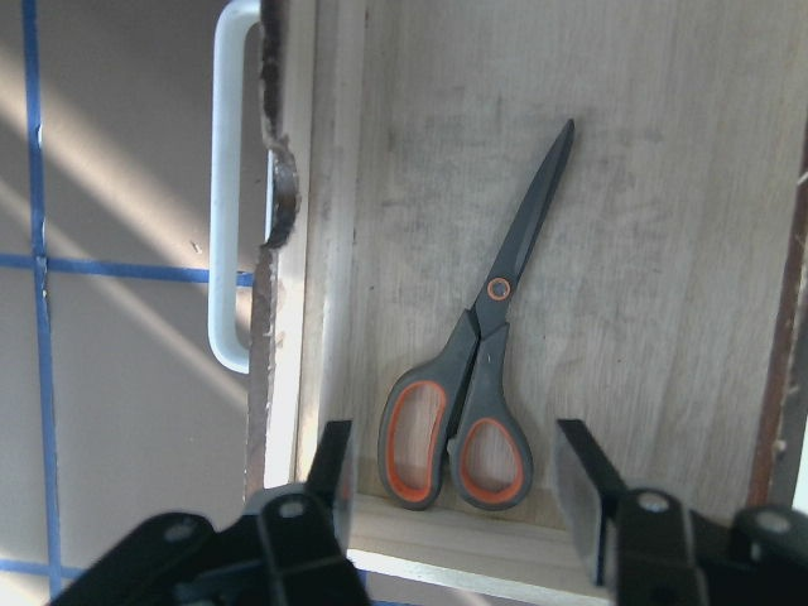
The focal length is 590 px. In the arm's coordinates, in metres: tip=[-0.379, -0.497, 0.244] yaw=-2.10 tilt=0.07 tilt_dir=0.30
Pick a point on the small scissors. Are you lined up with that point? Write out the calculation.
Small scissors: pixel (461, 381)
Spot straight below the gripper: (458, 344)
Offset right in the image ≈ 0.002 m
Offset up in the image ≈ -0.019 m
Image right, in the arm's axes = (cos(yaw), sin(yaw)) = (cos(-2.10), sin(-2.10)) = (-0.505, -0.863)
Image up, in the arm's axes = (-sin(yaw), cos(yaw)) = (0.863, -0.505)
Move = offset right · image right + offset up · image up = 0.002 · (-0.505, -0.863) + (-0.019) · (0.863, -0.505) = (-0.017, 0.008) m
Target = tip + move = (-0.379, -0.497) + (-0.017, 0.008) = (-0.396, -0.489) m
Length of the move = √((-0.017)² + 0.008²) = 0.019 m
Lined up (within 0.02 m)? 0.019 < 0.02, so yes
